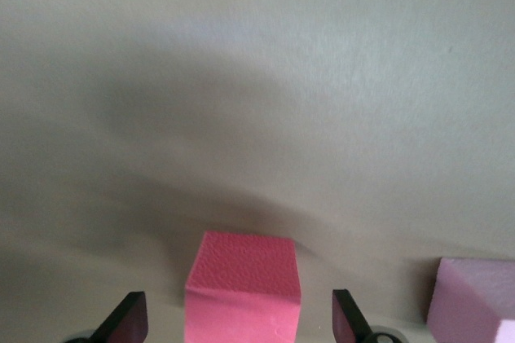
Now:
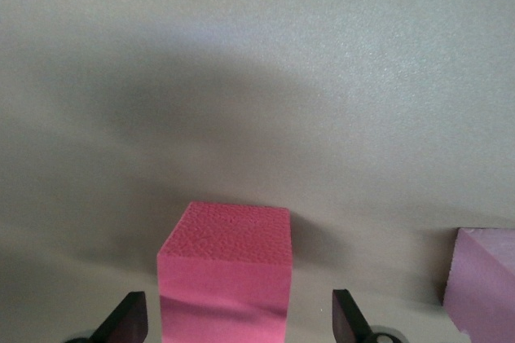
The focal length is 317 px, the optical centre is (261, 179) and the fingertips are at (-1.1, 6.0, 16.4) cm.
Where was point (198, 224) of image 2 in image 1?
[216, 255]
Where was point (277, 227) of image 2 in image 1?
[285, 259]
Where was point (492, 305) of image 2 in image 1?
[468, 327]
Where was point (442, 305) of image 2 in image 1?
[425, 323]
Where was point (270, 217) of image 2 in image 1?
[278, 249]
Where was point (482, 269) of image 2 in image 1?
[460, 295]
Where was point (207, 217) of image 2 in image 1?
[222, 248]
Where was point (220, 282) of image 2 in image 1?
[239, 310]
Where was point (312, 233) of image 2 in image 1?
[313, 259]
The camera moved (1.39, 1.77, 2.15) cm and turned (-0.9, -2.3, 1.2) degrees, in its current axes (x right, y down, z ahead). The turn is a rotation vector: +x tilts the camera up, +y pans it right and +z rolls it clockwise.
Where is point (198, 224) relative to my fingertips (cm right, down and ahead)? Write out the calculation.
In image 1: (216, 255)
Lens distortion: small
With the camera's turn undone = (216, 255) rotated by (0.9, 2.3, -1.2) degrees = (231, 250)
Disparity in x = 231 − 198 = 33 px
Pixels from centre = 231 − 261 = -30 px
Depth = (focal length × move right − pixels from centre × move ahead) / disparity = (317 × 1.39 − (-30) × 2.15) / 33 = (440.63 − (-64.5)) / 33 = 505.13 / 33 = 15.3 cm
Right of the camera = (x − centre x) × depth / focal length = (198 − 261) × 15.3 / 317 = -3.0 cm
Down from the camera = (y − centre y) × depth / focal length = (224 − 179) × 15.3 / 317 = 2.2 cm
Offset = (right, down, depth) − fingertips = (-3.0, 2.2, 15.3) − (-1.1, 6.0, 16.4) = (-1.9, -3.8, -1.1) cm
If I closed now, would that point be between the fingertips? no
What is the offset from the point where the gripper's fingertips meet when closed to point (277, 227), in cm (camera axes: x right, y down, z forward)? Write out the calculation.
In image 1: (285, 259)
Lens distortion: small
With the camera's turn undone = (285, 259) rotated by (0.9, 2.3, -1.2) degrees = (299, 253)
Disparity in y = 253 − 227 = 26 px
Pixels from centre = 253 − 179 = 74 px
Depth = (focal length × move down − pixels from centre × move ahead) / disparity = (317 × 1.77 − 74 × 2.15) / 26 = (561.09 − 159.1) / 26 = 401.99 / 26 = 15.5 cm
Right of the camera = (x − centre x) × depth / focal length = (277 − 261) × 15.5 / 317 = 0.8 cm
Down from the camera = (y − centre y) × depth / focal length = (227 − 179) × 15.5 / 317 = 2.3 cm
Offset = (right, down, depth) − fingertips = (0.8, 2.3, 15.5) − (-1.1, 6.0, 16.4) = (1.9, -3.7, -0.9) cm
If I closed now, would that point be between the fingertips? no
